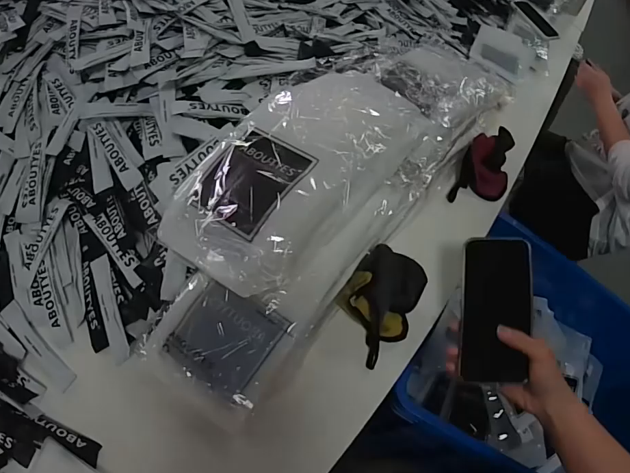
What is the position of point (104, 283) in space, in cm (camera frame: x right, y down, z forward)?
(-22.5, 5.0, 40.7)

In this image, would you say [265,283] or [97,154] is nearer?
[265,283]

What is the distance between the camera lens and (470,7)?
930 mm

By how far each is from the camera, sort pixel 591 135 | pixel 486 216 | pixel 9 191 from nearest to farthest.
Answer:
pixel 9 191, pixel 486 216, pixel 591 135

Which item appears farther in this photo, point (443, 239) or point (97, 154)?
point (443, 239)

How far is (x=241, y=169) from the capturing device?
38.7 centimetres

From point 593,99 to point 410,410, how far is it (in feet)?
2.346

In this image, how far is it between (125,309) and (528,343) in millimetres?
413

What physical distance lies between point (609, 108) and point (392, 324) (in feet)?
2.184

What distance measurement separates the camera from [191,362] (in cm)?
37.0

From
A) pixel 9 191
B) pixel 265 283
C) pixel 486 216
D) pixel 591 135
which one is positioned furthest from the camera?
pixel 591 135

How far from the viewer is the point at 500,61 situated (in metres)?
0.765

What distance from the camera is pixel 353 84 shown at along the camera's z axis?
43.5 centimetres

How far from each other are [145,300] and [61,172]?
0.698 ft

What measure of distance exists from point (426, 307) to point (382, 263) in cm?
8.8

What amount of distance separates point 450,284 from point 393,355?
0.127 m

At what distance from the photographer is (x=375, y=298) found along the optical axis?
0.428m

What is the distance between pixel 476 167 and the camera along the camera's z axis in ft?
1.960

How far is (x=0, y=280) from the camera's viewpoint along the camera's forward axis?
39.2cm

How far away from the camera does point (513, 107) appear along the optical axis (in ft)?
2.480

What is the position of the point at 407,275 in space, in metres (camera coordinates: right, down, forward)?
(0.107, 0.045, 0.478)

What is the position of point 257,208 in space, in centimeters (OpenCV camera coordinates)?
(-5.1, -2.5, 36.6)
